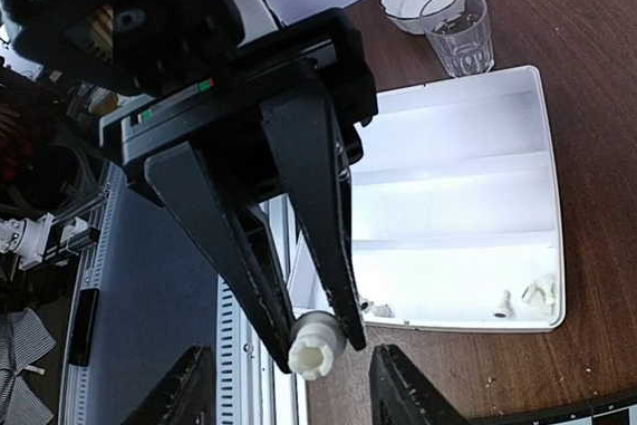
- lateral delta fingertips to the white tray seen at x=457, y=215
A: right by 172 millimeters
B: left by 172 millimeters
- A
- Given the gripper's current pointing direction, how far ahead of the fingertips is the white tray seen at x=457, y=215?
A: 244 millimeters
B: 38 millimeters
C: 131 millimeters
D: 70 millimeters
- A
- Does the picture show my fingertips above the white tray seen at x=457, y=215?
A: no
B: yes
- A
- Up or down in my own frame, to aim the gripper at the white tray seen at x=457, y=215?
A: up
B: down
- B
